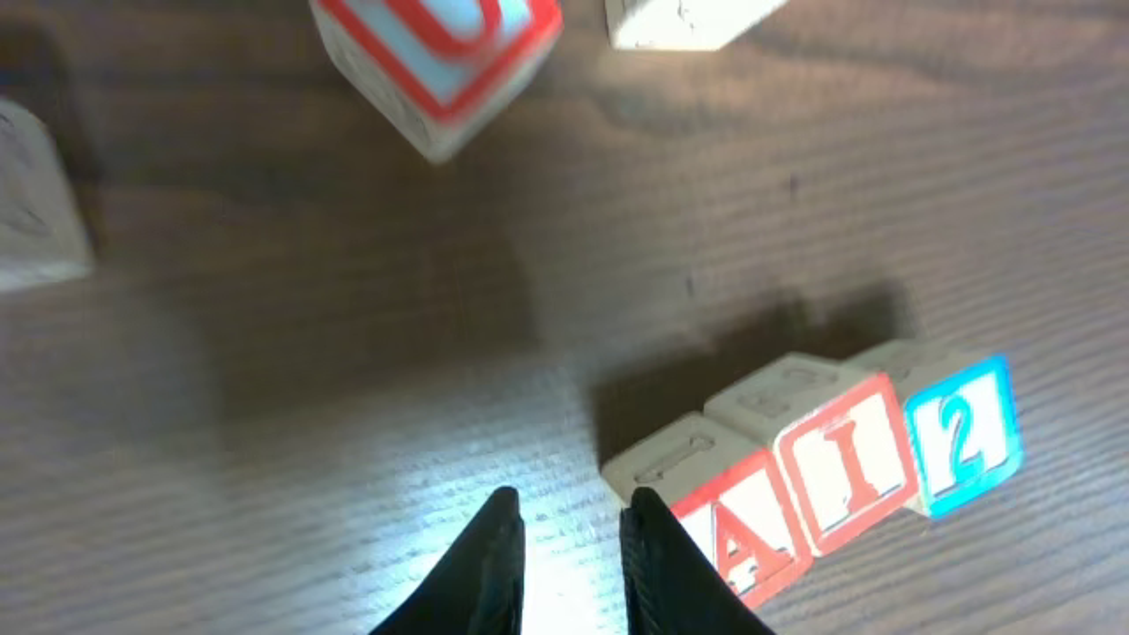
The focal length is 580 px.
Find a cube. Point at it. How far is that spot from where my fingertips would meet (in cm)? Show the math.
Where the fingertips would meet: pixel (563, 521), depth ≈ 9.5 cm
Cube: pixel (949, 381), depth ≈ 12.6 cm
Ahead = object depth − fingertip depth = 12.6 − 9.5 = 3.1 cm
Right of the fingertips ≈ 8.6 cm
Down from the fingertips ≈ -2.0 cm
Total distance = √(ahead² + right² + down²) = √(3.1² + 8.6² + (-2.0)²) = 9.4 cm
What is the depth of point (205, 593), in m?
0.115
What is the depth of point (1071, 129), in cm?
17.1
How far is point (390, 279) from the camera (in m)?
0.120
